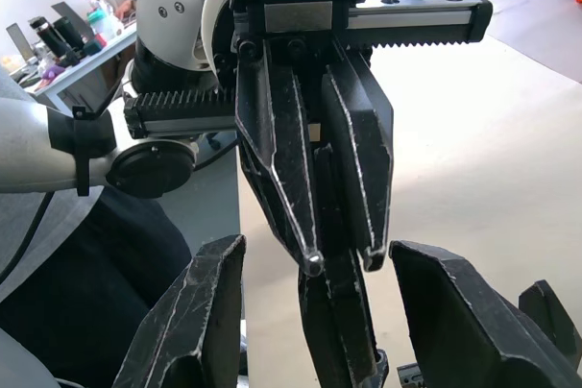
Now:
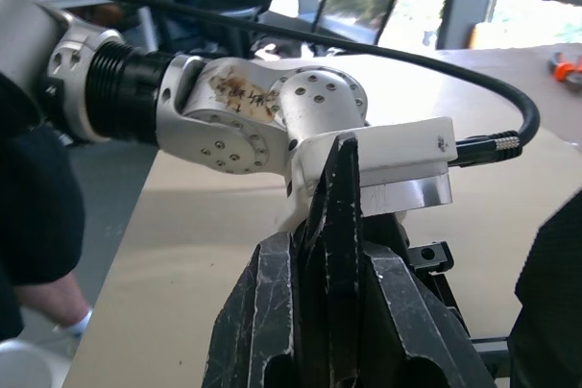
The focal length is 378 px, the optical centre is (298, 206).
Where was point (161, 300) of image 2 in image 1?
[290, 333]
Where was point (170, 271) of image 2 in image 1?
[287, 309]
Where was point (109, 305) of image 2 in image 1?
[257, 345]
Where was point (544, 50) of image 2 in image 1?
out of view
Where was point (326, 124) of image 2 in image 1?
hidden
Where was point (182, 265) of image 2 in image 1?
[294, 303]
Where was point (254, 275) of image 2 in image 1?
on the gripper
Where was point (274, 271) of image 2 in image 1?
on the gripper
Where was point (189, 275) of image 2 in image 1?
hidden
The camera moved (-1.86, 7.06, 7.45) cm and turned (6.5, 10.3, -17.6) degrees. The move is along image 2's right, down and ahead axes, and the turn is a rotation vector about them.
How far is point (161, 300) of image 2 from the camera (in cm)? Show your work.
Match in image 1: (290, 333)
Lens distortion: small
Corrected for the turn = (290, 333) rotated by (-6.5, -10.3, 17.6) degrees = (172, 367)
Shift in y = 367 - 300 = 67 px
Pixels from centre = 367 - 206 = 161 px
Depth = (focal length × move down - pixels from centre × move ahead) / shift = (378 × 7.06 - 161 × 7.45) / 67 = (2668.68 - 1199.45) / 67 = 1469.23 / 67 = 21.9 cm
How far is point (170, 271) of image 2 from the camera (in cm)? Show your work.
Match in image 1: (287, 309)
Lens distortion: small
Corrected for the turn = (287, 309) rotated by (-6.5, -10.3, 17.6) degrees = (177, 340)
Shift in y = 340 - 271 = 69 px
Pixels from centre = 340 - 206 = 134 px
Depth = (focal length × move down - pixels from centre × move ahead) / shift = (378 × 7.06 - 134 × 7.45) / 69 = (2668.68 - 998.3) / 69 = 1670.38 / 69 = 24.2 cm
